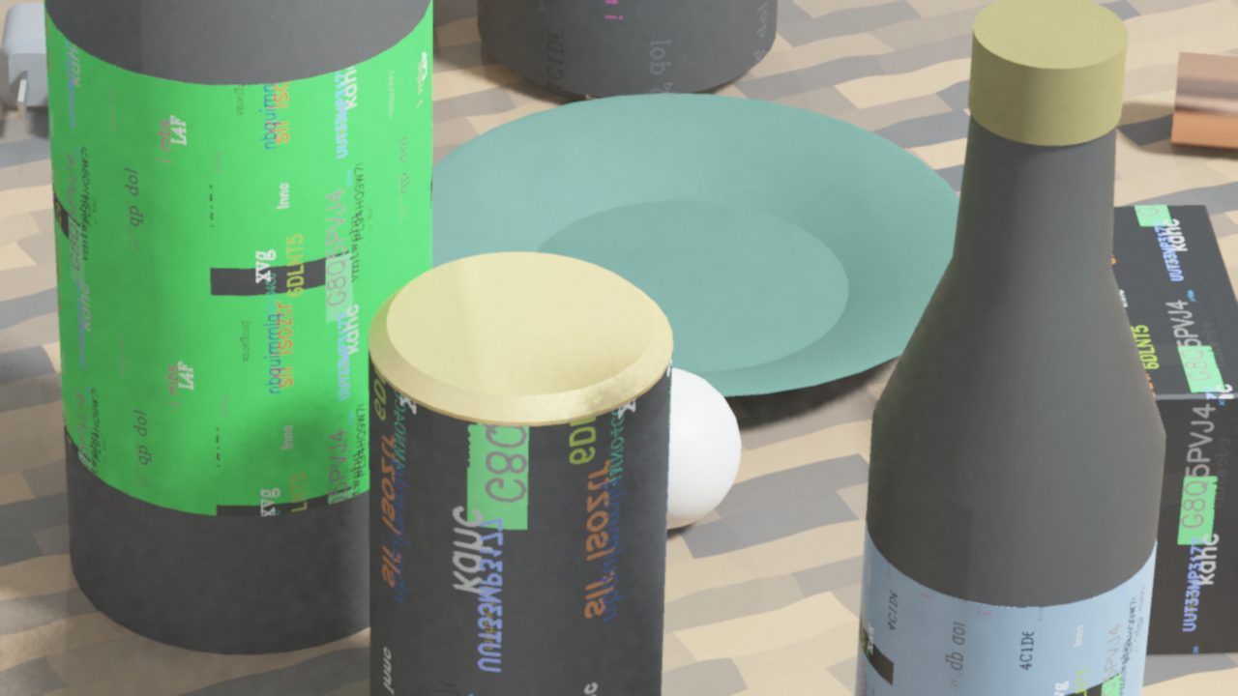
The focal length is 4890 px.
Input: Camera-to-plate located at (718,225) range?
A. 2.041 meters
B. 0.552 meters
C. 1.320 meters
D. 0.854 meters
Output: C
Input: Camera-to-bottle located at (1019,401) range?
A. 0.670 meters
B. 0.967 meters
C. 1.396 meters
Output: B
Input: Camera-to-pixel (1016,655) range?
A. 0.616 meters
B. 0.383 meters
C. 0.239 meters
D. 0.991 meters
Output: D
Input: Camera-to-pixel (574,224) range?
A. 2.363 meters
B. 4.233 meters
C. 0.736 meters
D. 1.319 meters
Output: D
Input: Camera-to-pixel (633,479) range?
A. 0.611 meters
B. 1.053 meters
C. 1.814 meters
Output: B
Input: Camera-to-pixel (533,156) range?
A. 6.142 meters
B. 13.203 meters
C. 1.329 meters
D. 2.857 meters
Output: C
